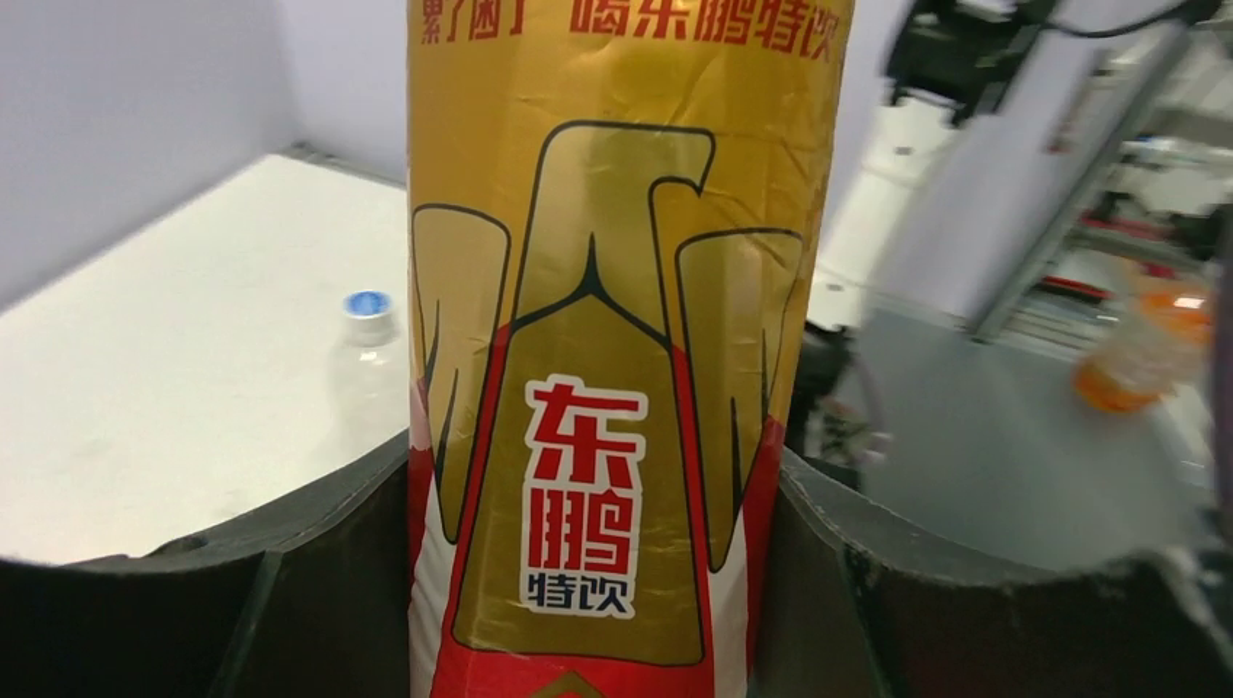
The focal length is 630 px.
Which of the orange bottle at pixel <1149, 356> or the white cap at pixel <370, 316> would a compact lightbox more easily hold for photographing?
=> the white cap
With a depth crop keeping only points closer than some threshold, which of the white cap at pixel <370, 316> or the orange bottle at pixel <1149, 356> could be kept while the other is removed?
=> the white cap
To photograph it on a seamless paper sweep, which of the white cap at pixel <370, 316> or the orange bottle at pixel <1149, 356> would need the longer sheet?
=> the orange bottle
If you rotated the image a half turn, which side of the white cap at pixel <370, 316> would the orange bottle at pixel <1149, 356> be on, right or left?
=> left
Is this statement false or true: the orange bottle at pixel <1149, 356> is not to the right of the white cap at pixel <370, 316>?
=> false
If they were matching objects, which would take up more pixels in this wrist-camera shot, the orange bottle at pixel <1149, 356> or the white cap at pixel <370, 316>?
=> the white cap
